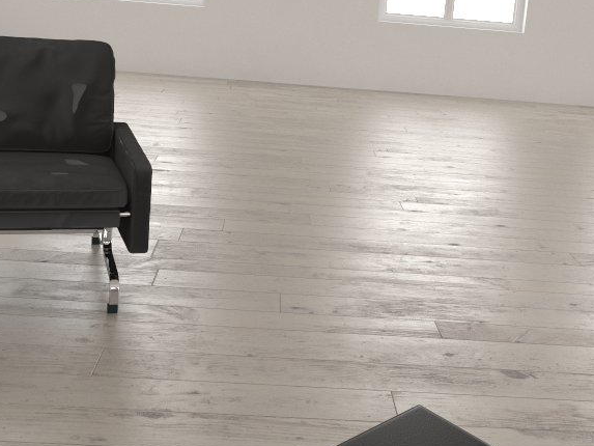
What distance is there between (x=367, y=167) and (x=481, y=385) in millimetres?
3474

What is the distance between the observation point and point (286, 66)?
35.5 ft

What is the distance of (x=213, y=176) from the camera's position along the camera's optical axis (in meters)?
5.91

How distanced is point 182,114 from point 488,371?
5316 mm

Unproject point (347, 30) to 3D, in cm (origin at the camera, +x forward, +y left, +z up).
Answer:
(1072, -60, 228)

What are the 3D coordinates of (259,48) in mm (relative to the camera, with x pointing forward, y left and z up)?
(10762, 445, 2071)

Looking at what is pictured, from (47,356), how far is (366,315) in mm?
1260

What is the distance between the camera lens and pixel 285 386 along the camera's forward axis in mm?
3100

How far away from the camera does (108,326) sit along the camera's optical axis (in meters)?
3.48

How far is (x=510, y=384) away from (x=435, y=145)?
4.55 m

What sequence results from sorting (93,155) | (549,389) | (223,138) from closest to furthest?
(549,389)
(93,155)
(223,138)

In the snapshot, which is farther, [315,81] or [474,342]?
[315,81]

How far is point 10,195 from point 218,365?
0.96 m

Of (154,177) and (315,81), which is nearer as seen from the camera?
(154,177)

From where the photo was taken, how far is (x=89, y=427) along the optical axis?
9.05ft

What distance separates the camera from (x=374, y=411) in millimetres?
2972

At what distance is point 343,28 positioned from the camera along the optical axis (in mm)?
10718

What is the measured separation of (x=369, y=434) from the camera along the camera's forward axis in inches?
78.1

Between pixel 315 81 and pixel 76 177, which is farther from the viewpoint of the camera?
pixel 315 81

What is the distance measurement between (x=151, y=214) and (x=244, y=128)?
2861 millimetres

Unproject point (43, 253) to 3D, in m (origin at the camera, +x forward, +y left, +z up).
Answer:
(4.22, 1.14, -0.13)

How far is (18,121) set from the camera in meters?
3.94

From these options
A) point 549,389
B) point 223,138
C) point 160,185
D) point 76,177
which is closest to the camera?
point 549,389
